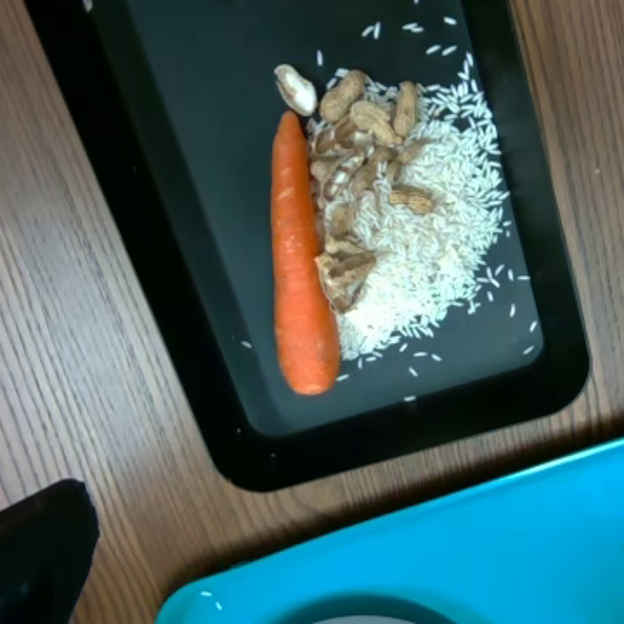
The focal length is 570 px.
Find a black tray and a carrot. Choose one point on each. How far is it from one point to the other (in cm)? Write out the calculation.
Black tray: pixel (163, 63), depth ≈ 26.7 cm
Carrot: pixel (305, 330), depth ≈ 26.8 cm
Offset across the image ≈ 14.4 cm
Depth offset = 26.8 − 26.7 = 0.1 cm
Distance = √(offset across the image² + depth offset²) = √(14.4² + 0.1²) = 14.4 cm
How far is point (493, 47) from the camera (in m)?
0.253
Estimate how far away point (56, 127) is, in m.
0.277
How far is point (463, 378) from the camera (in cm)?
30.3
